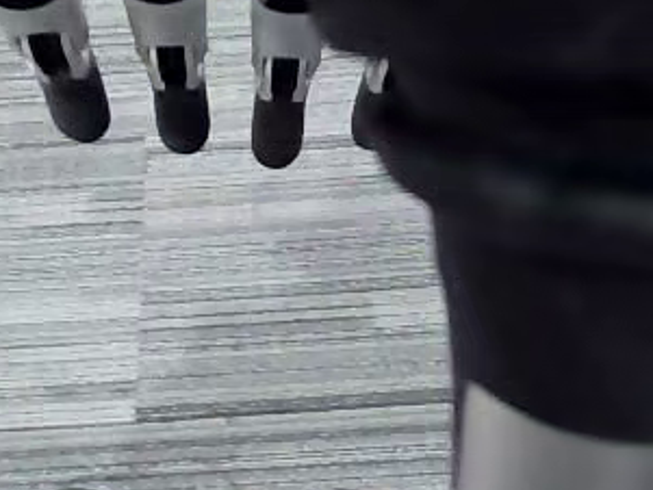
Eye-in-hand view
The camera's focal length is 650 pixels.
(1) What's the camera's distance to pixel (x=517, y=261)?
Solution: 0.062 m
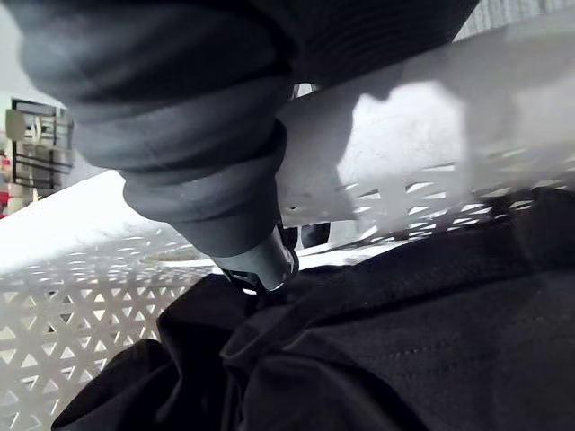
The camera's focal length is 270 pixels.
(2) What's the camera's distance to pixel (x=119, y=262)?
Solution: 0.147 m
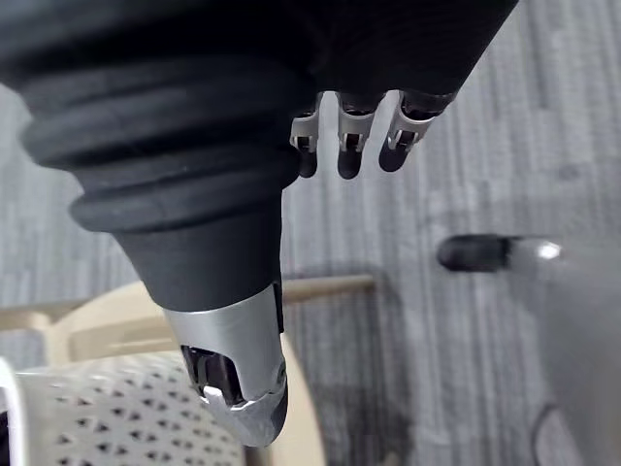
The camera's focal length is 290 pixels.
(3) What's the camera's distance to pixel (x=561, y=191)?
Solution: 0.507 m
